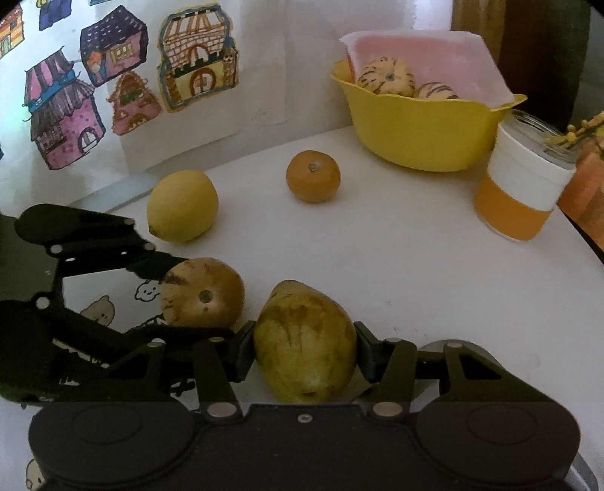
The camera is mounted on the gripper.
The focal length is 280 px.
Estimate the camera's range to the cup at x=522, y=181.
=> 17.2 cm.
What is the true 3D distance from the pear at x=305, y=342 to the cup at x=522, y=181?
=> 21.2 cm.
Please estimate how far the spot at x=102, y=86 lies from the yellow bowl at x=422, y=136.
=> 28.7 cm.
